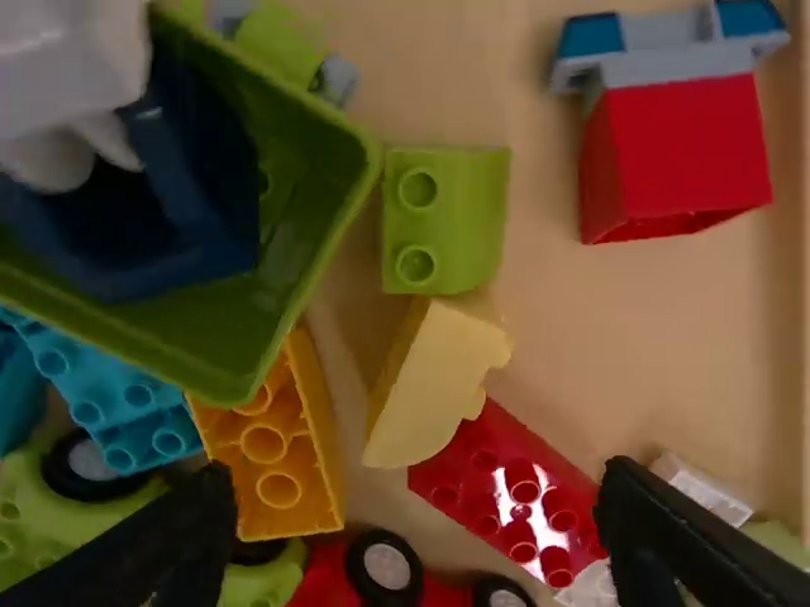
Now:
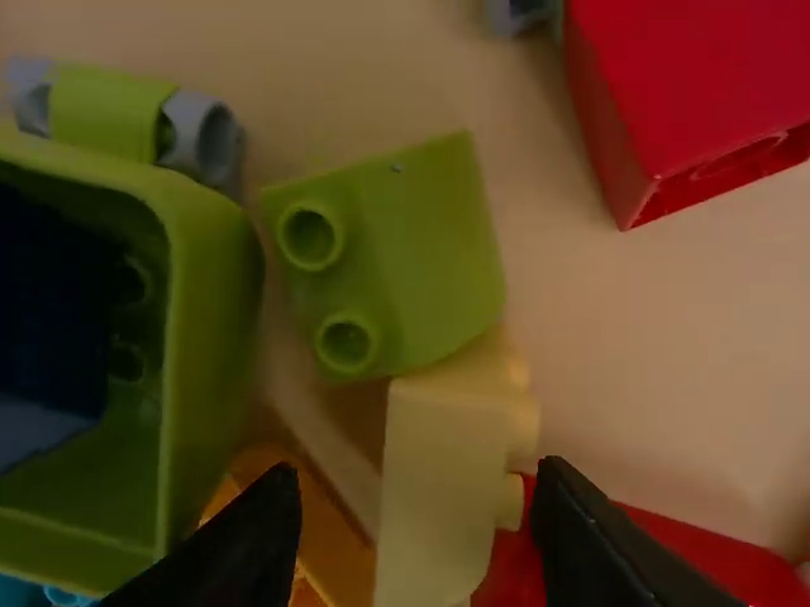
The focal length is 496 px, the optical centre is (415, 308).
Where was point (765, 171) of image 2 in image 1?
[675, 231]
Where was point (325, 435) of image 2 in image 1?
[329, 339]
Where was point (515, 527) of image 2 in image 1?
[473, 418]
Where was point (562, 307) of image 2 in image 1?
[531, 285]
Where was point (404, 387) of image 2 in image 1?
[441, 304]
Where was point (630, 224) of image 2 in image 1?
[594, 241]
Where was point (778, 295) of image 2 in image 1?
[661, 311]
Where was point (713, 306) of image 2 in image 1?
[622, 309]
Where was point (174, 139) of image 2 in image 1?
[319, 87]
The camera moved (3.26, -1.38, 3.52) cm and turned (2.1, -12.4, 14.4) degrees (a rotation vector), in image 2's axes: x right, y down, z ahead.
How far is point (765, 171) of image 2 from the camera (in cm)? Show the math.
Match in image 1: (675, 231)
Lens distortion: small
Without the rotation = (675, 231) rotated by (-2.1, 12.4, -14.4) degrees = (797, 154)
Parallax in x = 797 - 765 = 32 px
Pixels from centre = 797 - 415 = 382 px
Depth = (focal length * move right - pixels from centre * move ahead) / parallax = (496 * 3.26 - 382 * 3.52) / 32 = (1616.96 - 1344.64) / 32 = 272.32 / 32 = 8.5 cm
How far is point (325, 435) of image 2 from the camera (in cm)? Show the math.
Match in image 1: (329, 339)
Lens distortion: small
Without the rotation = (329, 339) rotated by (-2.1, 12.4, -14.4) degrees = (449, 364)
Parallax in x = 449 - 325 = 124 px
Pixels from centre = 449 - 415 = 34 px
Depth = (focal length * move right - pixels from centre * move ahead) / parallax = (496 * 3.26 - 34 * 3.52) / 124 = (1616.96 - 119.68) / 124 = 1497.28 / 124 = 12.1 cm
